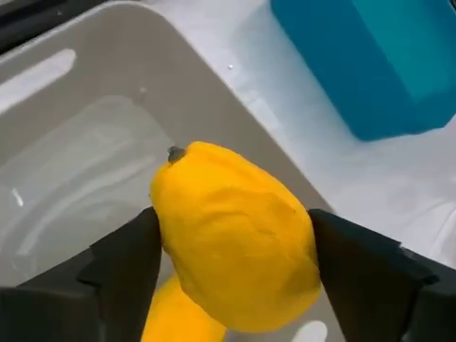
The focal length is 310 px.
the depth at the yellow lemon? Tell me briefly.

The yellow lemon appears at a camera distance of 8.7 centimetres.

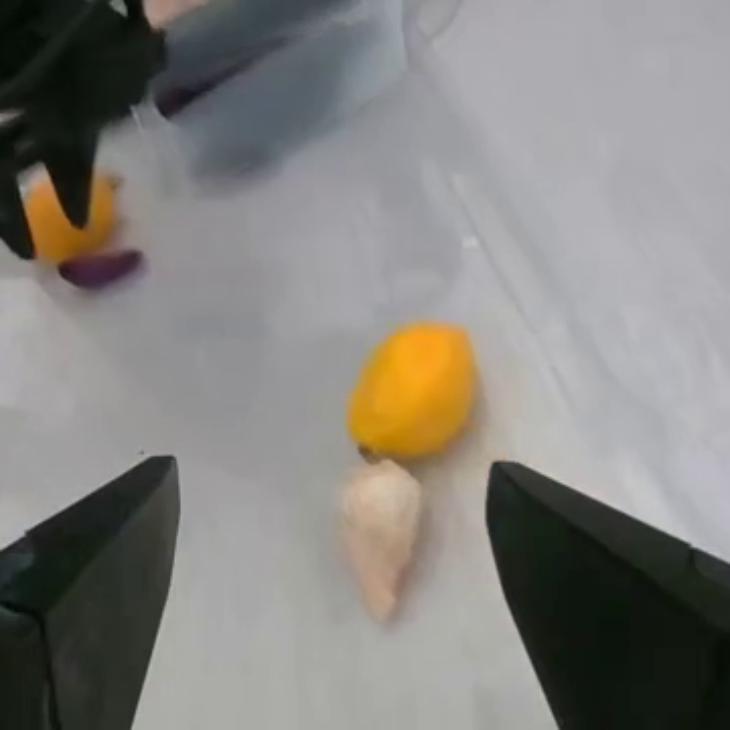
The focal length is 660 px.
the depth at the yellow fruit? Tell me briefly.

The yellow fruit appears at a camera distance of 27.9 centimetres.

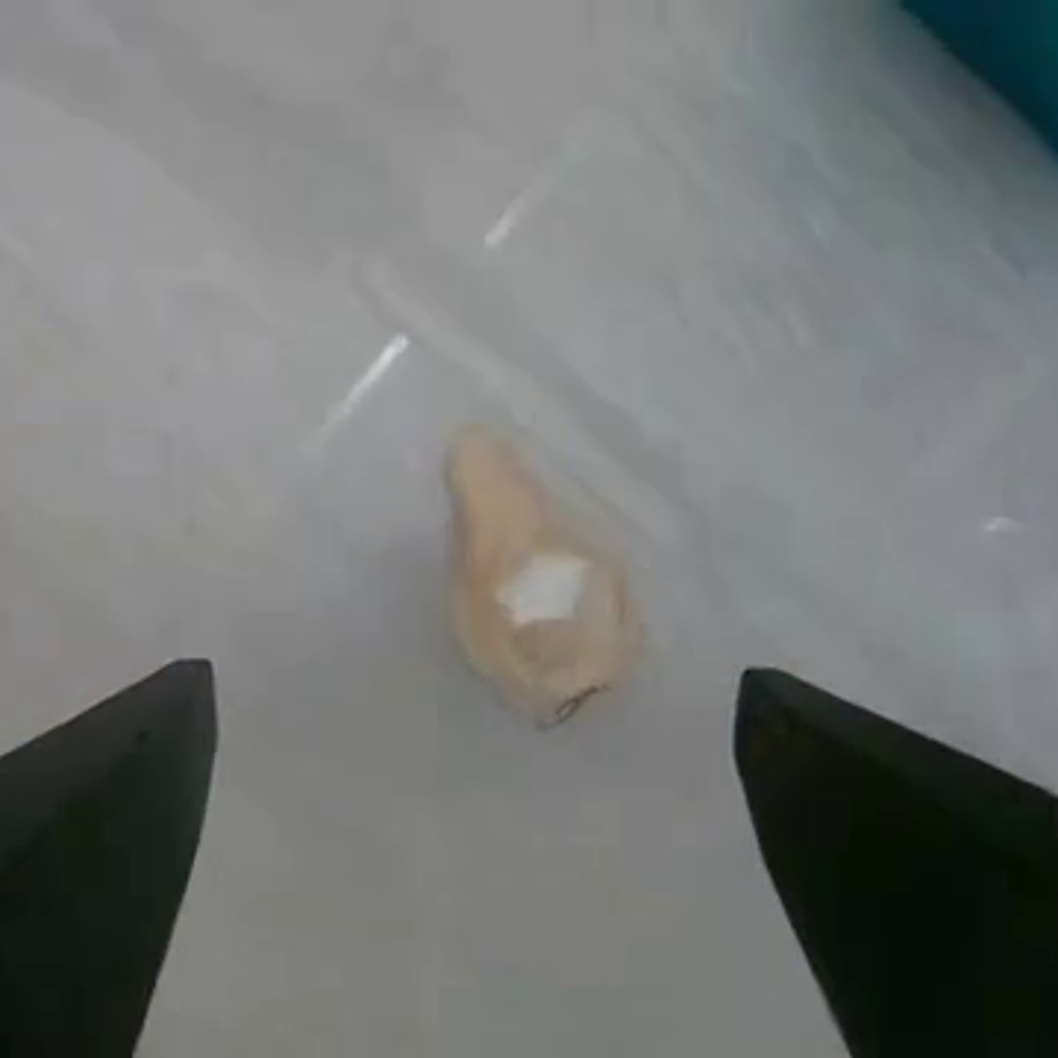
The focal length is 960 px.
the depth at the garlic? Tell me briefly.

The garlic appears at a camera distance of 24.0 centimetres.

